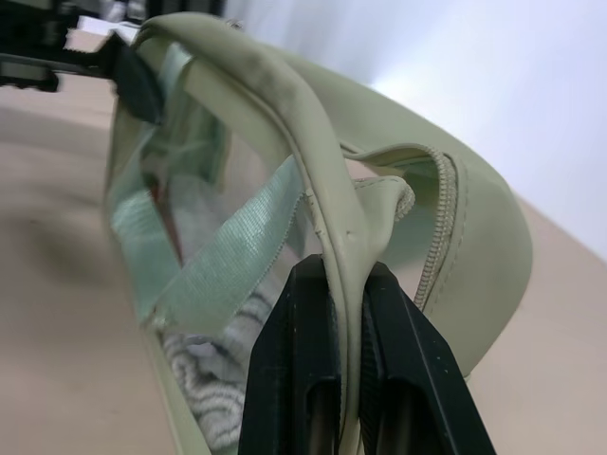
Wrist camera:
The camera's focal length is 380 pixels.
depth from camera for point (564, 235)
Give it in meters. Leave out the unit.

0.552

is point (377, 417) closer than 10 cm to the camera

yep

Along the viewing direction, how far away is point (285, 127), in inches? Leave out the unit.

4.0

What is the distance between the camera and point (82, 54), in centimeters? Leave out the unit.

20.3

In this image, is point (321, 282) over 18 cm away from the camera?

nope

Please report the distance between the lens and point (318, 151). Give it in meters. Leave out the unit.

0.092

